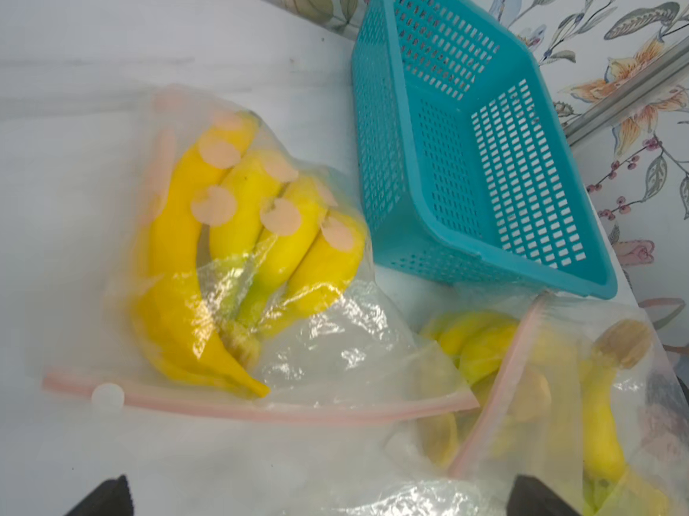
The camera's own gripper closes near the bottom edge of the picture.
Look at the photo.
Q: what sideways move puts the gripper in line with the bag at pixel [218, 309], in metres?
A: left: 0.054 metres
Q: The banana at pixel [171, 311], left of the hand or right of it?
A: left
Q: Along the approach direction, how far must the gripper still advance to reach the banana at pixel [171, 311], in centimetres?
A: about 10.9 centimetres
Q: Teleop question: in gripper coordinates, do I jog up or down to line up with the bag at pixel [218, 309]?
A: down
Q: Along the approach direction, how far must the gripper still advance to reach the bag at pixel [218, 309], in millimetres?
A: about 118 millimetres
